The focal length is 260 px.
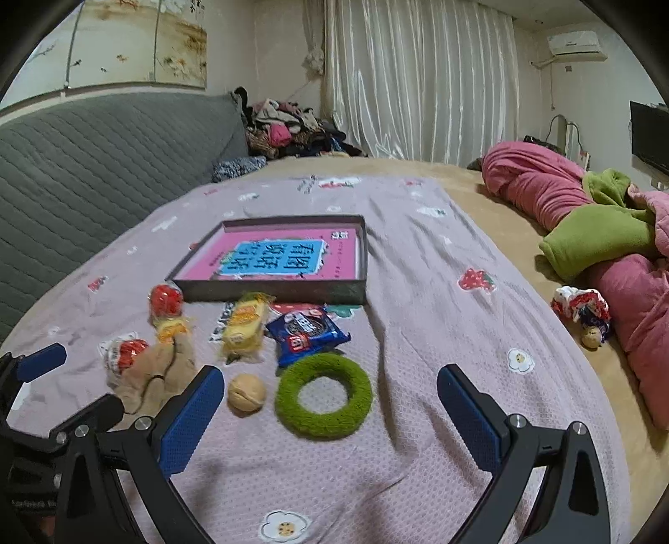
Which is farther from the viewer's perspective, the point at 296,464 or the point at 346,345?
the point at 346,345

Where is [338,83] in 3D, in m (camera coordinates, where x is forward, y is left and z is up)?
(1.914, -0.064, 2.053)

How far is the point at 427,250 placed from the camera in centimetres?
41.4

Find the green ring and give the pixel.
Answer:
[324,396]

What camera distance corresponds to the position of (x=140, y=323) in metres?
0.288

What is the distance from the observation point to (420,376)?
210mm

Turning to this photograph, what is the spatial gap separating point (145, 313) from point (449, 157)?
9.375 ft

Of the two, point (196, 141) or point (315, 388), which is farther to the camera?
point (196, 141)

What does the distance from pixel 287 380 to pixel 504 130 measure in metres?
3.270

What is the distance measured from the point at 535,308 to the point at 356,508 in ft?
1.094

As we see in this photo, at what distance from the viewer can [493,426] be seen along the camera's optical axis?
0.060m

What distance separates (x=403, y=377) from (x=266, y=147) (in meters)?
1.813

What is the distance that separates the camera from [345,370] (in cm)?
21.1

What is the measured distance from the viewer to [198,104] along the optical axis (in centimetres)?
100.9

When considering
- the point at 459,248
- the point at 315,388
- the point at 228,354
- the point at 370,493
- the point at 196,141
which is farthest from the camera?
the point at 196,141

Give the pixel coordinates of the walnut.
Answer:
[247, 393]

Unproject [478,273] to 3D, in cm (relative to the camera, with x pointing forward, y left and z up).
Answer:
(34.6, -22.3, 2.8)

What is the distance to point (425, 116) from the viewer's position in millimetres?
2014

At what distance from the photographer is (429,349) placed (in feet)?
0.777
